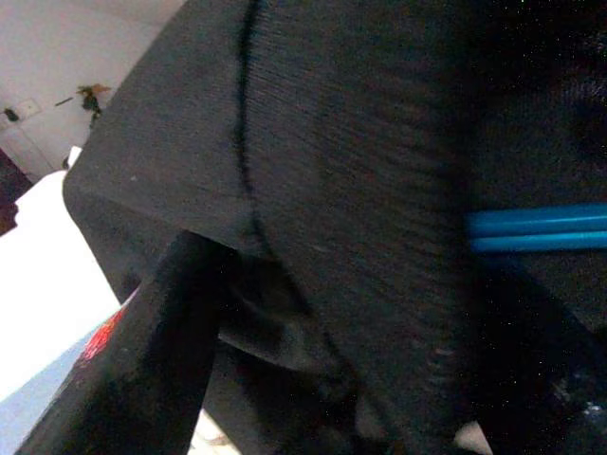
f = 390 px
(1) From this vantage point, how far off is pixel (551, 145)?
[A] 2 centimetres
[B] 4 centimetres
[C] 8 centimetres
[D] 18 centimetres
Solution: C
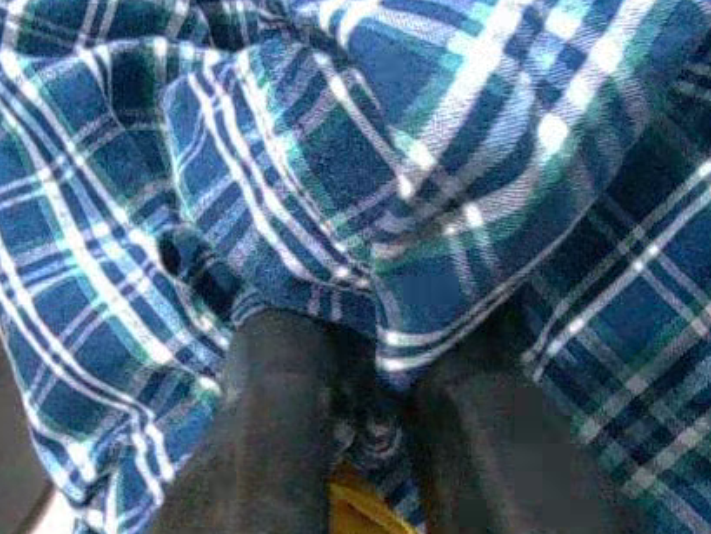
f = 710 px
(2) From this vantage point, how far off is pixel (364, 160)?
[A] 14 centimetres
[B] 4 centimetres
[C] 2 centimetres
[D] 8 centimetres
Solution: D
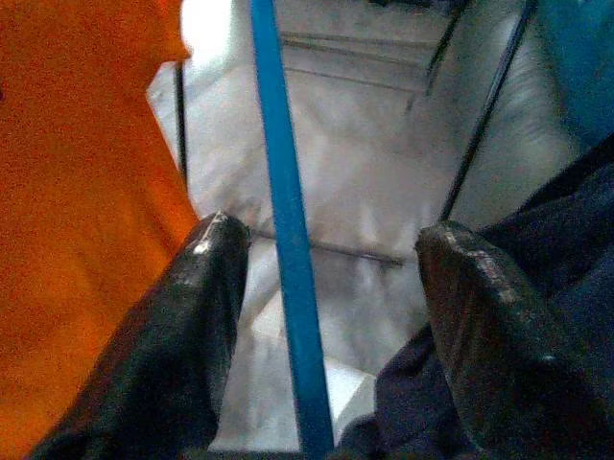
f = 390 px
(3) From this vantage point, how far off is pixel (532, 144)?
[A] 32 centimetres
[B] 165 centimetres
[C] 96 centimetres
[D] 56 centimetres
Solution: D
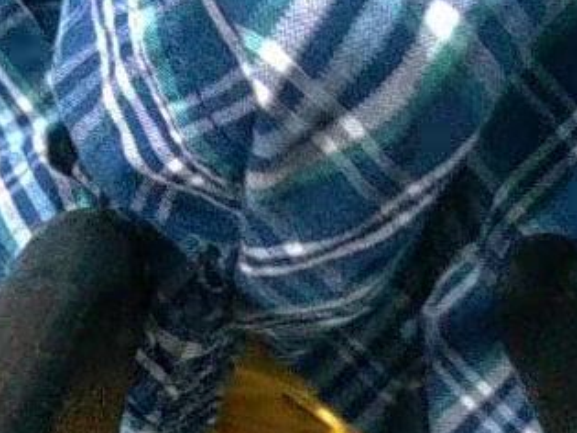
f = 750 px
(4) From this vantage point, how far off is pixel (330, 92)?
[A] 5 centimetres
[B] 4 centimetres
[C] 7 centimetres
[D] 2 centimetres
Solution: C
